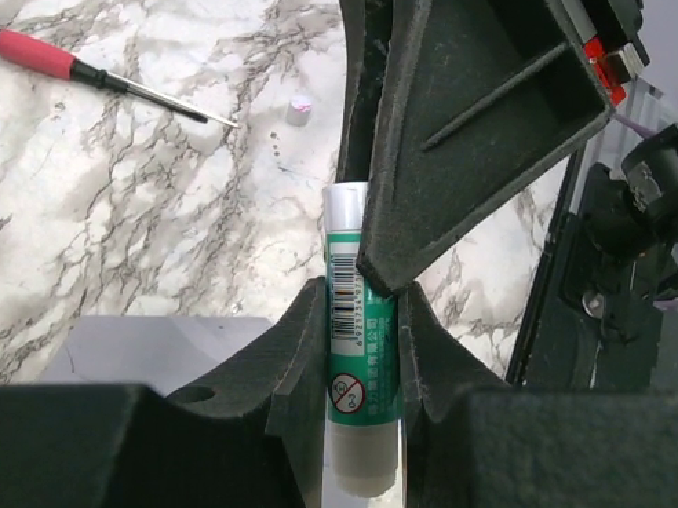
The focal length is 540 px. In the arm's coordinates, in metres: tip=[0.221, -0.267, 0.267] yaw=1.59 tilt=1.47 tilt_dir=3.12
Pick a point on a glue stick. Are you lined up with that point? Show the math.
Glue stick: at (364, 360)
Going straight down, the gripper lands at: (367, 293)
Offset right in the image: about -0.002 m
Offset up in the image: about -0.022 m
Image right, in the arm's axes = (cos(yaw), sin(yaw)) = (cos(1.59), sin(1.59)) = (-0.019, 1.000)
Image up, in the arm's axes = (-sin(yaw), cos(yaw)) = (-1.000, -0.019)
Move = offset right * image right + offset up * image up = -0.002 * (-0.019, 1.000) + (-0.022) * (-1.000, -0.019) = (0.022, -0.002) m
New position = tip + move = (0.221, -0.267) + (0.022, -0.002) = (0.243, -0.269) m
Length of the move = sqrt(0.022^2 + (-0.002)^2) = 0.022 m
Lined up (within 0.02 m)? 0.022 >= 0.02, so no
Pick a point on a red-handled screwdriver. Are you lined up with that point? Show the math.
Red-handled screwdriver: at (18, 47)
Going straight down, the gripper lands at: (367, 293)
Offset right in the image: about -0.218 m
Offset up in the image: about 0.274 m
Image right, in the arm's axes = (cos(yaw), sin(yaw)) = (cos(1.59), sin(1.59)) = (-0.019, 1.000)
Image up, in the arm's axes = (-sin(yaw), cos(yaw)) = (-1.000, -0.019)
Move = offset right * image right + offset up * image up = -0.218 * (-0.019, 1.000) + 0.274 * (-1.000, -0.019) = (-0.270, -0.223) m
New position = tip + move = (0.221, -0.267) + (-0.270, -0.223) = (-0.049, -0.490) m
Length of the move = sqrt((-0.270)^2 + (-0.223)^2) = 0.350 m
Lined up (within 0.02 m)? 0.350 >= 0.02, so no
